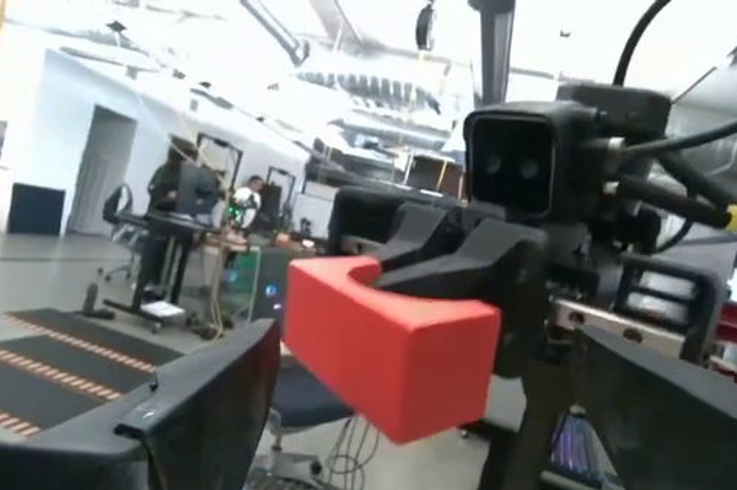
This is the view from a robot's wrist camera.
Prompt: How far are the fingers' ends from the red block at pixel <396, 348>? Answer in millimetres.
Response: Measured at the fingertips, my distance to the red block at pixel <396, 348> is 10 mm.

